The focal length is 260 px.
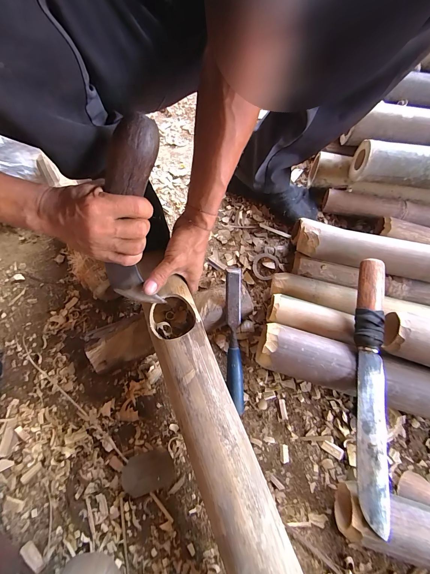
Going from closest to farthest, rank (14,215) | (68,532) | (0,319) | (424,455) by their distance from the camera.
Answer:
1. (14,215)
2. (68,532)
3. (424,455)
4. (0,319)

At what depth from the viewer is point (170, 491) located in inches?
14.78

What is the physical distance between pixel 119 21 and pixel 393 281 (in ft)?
1.671

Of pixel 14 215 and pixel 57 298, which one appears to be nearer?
pixel 14 215

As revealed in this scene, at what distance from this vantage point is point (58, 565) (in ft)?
1.135

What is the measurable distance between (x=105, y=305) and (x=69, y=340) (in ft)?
0.278

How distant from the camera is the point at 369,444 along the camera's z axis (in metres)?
0.334

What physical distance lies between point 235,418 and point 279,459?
0.144 metres

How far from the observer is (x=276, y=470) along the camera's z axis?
15.40 inches

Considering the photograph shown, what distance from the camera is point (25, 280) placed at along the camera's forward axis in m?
0.506

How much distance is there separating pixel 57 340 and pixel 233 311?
0.313m

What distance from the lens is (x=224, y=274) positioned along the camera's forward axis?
505 mm

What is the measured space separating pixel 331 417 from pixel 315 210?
38.9 centimetres

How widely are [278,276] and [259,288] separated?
0.184 feet

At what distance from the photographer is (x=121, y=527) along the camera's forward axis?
35.8cm

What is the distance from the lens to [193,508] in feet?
1.210

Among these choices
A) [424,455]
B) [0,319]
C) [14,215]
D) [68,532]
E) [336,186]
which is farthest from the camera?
[336,186]

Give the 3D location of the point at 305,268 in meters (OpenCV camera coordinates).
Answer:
(0.164, -0.034, 0.472)

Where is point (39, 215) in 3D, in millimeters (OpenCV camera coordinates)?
(-193, -78, 288)

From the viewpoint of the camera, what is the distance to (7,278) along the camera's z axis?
1.662ft

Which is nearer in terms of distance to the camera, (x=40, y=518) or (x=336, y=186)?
(x=40, y=518)

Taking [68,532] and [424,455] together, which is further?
[424,455]

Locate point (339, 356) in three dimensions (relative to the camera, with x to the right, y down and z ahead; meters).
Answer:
(0.177, 0.099, 0.372)
